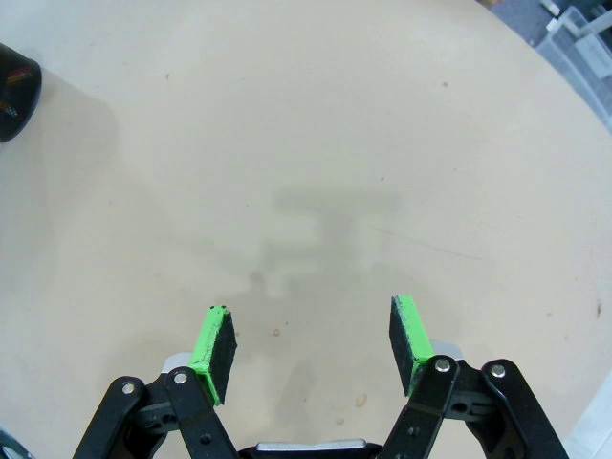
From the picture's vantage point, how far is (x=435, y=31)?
0.211 meters

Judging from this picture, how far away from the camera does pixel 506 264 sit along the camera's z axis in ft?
0.707

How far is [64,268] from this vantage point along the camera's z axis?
0.215 meters

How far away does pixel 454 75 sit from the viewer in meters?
0.212

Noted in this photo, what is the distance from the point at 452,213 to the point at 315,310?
0.361 feet

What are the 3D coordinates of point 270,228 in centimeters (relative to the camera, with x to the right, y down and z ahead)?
(-2.3, -0.5, 21.5)

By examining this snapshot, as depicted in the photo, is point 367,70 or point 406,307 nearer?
point 406,307

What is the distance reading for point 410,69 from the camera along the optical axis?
21.2 centimetres

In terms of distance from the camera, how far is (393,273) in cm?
21.6

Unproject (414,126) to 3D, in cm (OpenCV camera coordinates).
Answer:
(7.1, -7.2, 21.3)

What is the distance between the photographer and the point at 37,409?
219 millimetres

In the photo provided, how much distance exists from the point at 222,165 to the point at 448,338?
0.623 feet

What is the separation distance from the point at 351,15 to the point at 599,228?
0.856 feet

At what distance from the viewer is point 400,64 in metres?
0.212

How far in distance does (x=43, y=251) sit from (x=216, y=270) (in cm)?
14.8

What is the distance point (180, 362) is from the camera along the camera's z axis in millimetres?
103

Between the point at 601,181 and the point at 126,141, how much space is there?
1.233 feet

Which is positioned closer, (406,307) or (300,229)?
(406,307)

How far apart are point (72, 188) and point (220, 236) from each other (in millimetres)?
124

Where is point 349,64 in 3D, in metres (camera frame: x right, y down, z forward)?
(0.029, -0.115, 0.212)

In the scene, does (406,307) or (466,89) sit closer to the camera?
(406,307)
